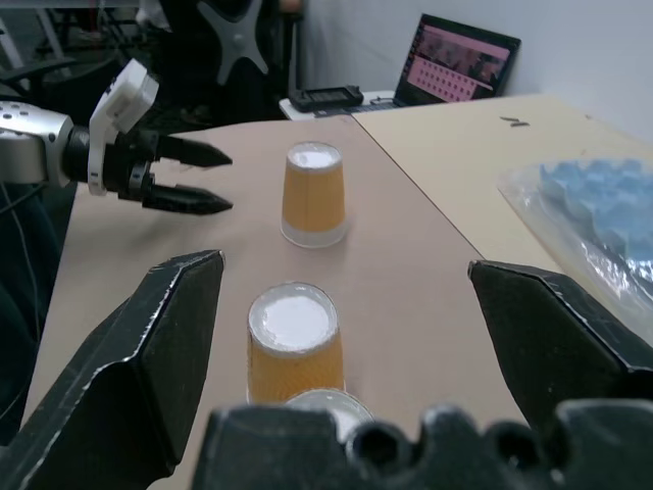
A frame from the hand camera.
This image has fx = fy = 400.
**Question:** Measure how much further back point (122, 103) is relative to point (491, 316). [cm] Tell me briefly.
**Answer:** 22.1 cm more distance.

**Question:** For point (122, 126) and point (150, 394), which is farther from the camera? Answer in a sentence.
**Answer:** It's point (122, 126).

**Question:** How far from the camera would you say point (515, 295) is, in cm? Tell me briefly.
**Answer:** Depth: 8.3 cm.

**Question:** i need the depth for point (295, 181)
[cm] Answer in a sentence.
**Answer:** It's roughly 36.4 cm from the lens.

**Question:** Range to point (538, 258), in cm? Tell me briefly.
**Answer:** 39.4 cm or so.

